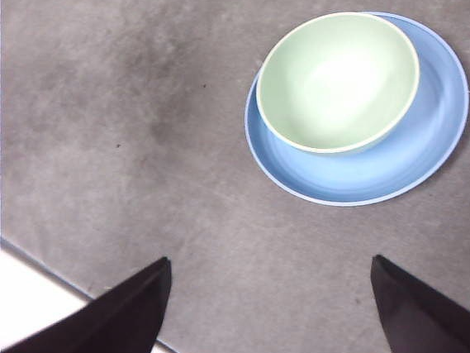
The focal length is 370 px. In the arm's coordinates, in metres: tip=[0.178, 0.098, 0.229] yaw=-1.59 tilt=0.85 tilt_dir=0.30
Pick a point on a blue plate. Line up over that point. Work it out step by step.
Blue plate: pixel (373, 175)
Where the gripper would land: (355, 315)
Gap right in the image ~ 0.027 m
Gap up in the image ~ 0.119 m
Image right, in the arm's axes = (cos(yaw), sin(yaw)) = (cos(-1.59), sin(-1.59)) = (-0.019, -1.000)
Image up, in the arm's axes = (-sin(yaw), cos(yaw)) = (1.000, -0.019)
Move = gap right * image right + gap up * image up = 0.027 * (-0.019, -1.000) + 0.119 * (1.000, -0.019) = (0.118, -0.029) m
Goal = tip + move = (0.178, 0.098) + (0.118, -0.029) = (0.296, 0.069) m
Distance to move = sqrt(0.118**2 + (-0.029)**2) = 0.122 m
Lined up before moving (within 0.02 m)? 0.122 >= 0.02, so no
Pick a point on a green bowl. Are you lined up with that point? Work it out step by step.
Green bowl: pixel (339, 80)
Where the gripper would land: (355, 315)
Gap right in the image ~ 0.003 m
Gap up in the image ~ 0.227 m
Image right, in the arm's axes = (cos(yaw), sin(yaw)) = (cos(-1.59), sin(-1.59)) = (-0.019, -1.000)
Image up, in the arm's axes = (-sin(yaw), cos(yaw)) = (1.000, -0.019)
Move = gap right * image right + gap up * image up = 0.003 * (-0.019, -1.000) + 0.227 * (1.000, -0.019) = (0.227, -0.007) m
Goal = tip + move = (0.178, 0.098) + (0.227, -0.007) = (0.405, 0.091) m
Distance to move = sqrt(0.227**2 + (-0.007)**2) = 0.227 m
Lined up (within 0.02 m)? 0.227 >= 0.02, so no
